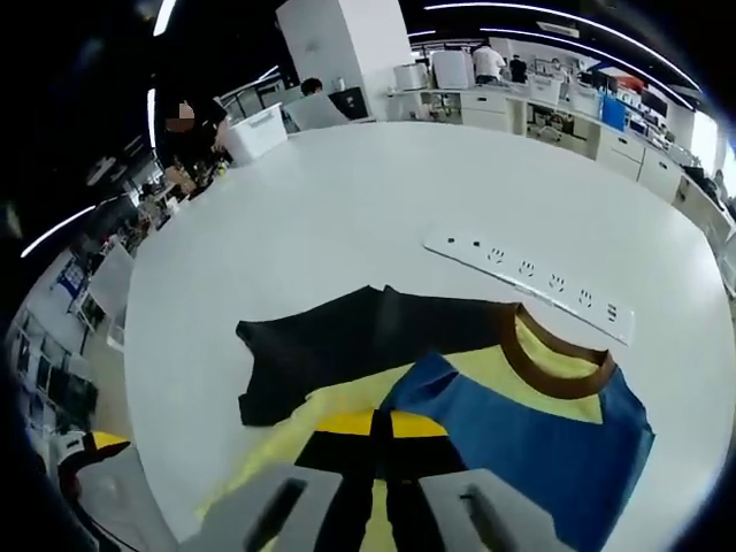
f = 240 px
**Question:** How far does the camera sit from the table at pixel (346, 185)?
**Answer:** The table at pixel (346, 185) sits about 18.4 inches away.

**Question:** How far does the camera sit from the white power strip at pixel (529, 273)?
**Answer:** The white power strip at pixel (529, 273) sits about 9.8 inches away.

**Question:** How far does the camera sit from the blue panel at pixel (529, 431)?
**Answer:** The blue panel at pixel (529, 431) sits about 5.6 inches away.

**Question:** How far does the camera sit from the brown collar at pixel (558, 366)?
**Answer:** The brown collar at pixel (558, 366) sits about 6.8 inches away.

**Question:** How far does the camera sit from the dark sleeve at pixel (334, 345)?
**Answer:** The dark sleeve at pixel (334, 345) sits about 9.5 inches away.

**Question:** How far does the camera sit from the spot at (198, 383)?
**Answer:** The spot at (198, 383) sits about 9.8 inches away.

